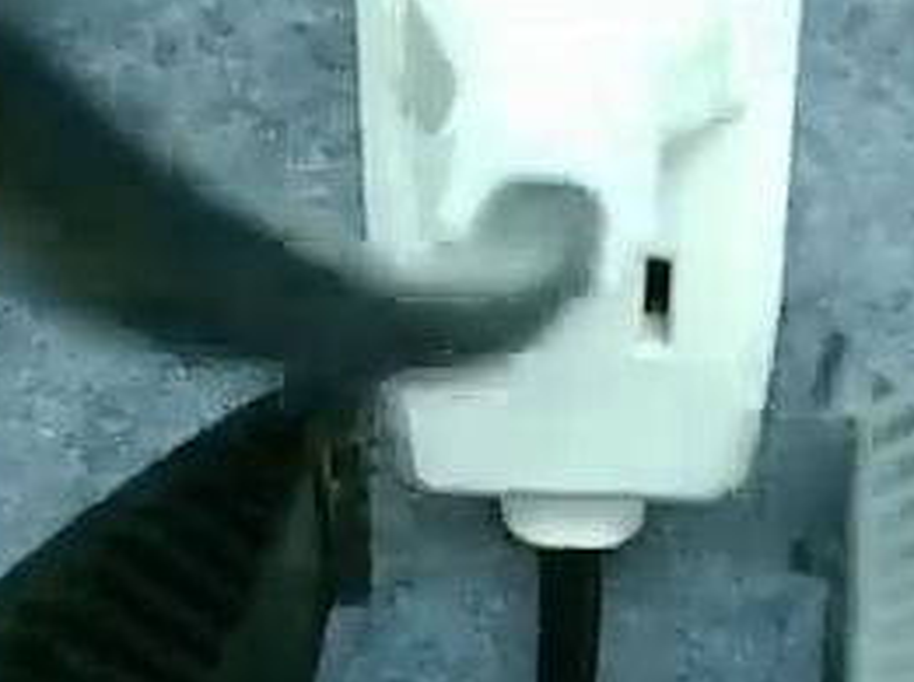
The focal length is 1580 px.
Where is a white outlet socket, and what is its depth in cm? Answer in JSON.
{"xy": [576, 96], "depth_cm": 9.2}
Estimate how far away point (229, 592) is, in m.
0.101
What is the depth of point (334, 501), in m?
0.119
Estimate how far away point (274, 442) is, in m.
0.117
